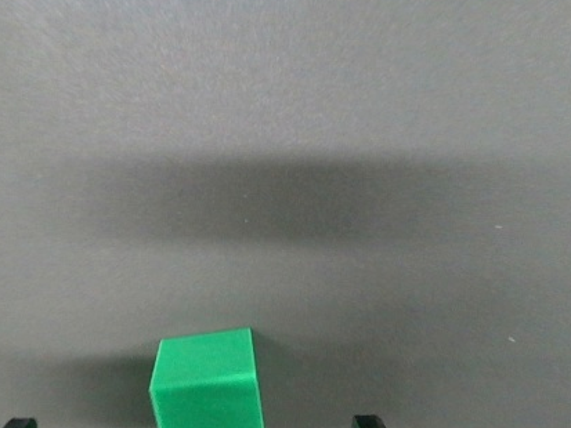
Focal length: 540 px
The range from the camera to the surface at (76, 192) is 18 centimeters.
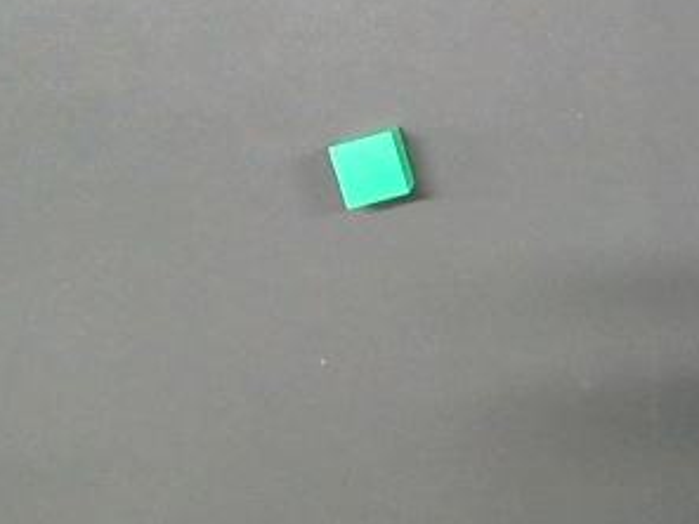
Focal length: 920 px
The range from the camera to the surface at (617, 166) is 51 centimeters.
